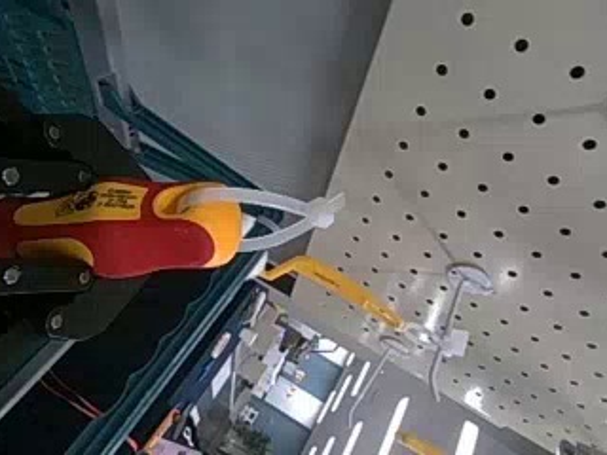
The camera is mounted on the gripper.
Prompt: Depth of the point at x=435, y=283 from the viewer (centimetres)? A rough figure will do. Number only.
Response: 35

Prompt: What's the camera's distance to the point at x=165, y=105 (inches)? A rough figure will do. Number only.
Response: 16

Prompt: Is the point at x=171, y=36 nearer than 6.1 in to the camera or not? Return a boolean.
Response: False

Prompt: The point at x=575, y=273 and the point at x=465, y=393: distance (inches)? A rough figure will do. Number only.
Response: 10

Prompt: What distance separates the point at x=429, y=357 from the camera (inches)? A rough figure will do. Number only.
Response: 18

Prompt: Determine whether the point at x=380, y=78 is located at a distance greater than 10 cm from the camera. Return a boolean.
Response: True

